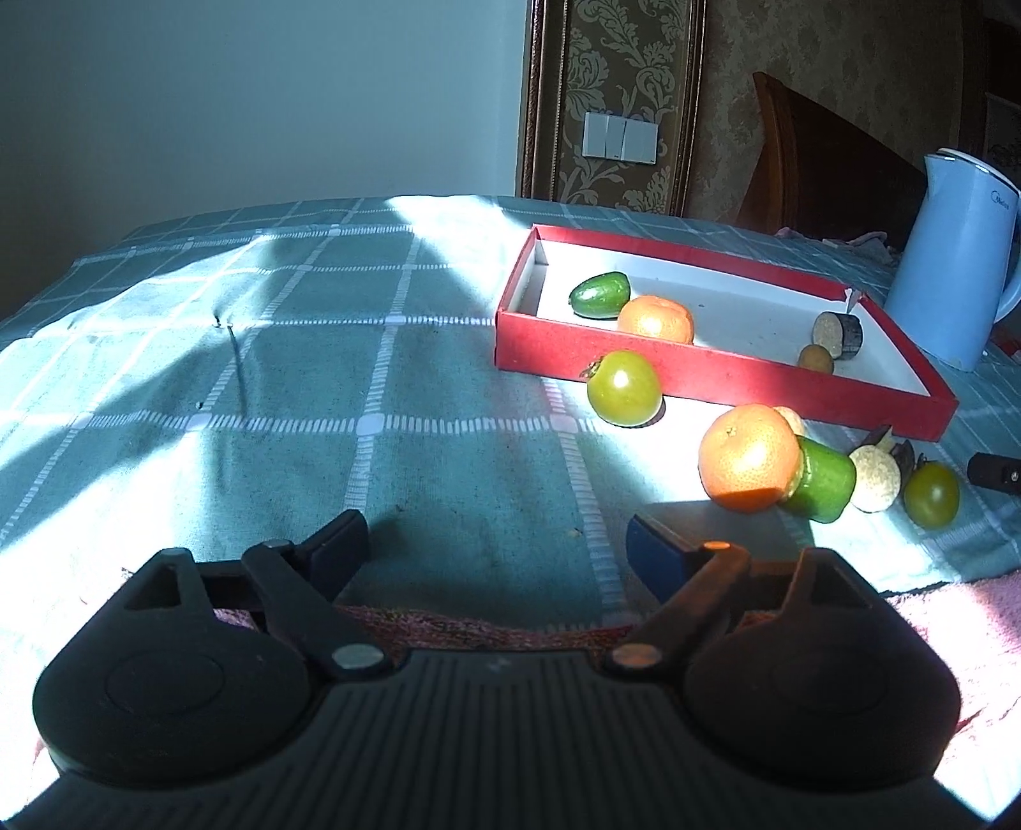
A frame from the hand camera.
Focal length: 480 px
[request] Please work out how wide the yellow-green tomato at (625, 393) is. Use a full sentence.
[reply] The true width of the yellow-green tomato at (625, 393) is 1.3 inches.
[request] Which of these is closer to the viewer: the red box at (757, 327) or the orange at (750, 453)? Use a full sentence.
[reply] Between the red box at (757, 327) and the orange at (750, 453), the one more in the foreground is the orange.
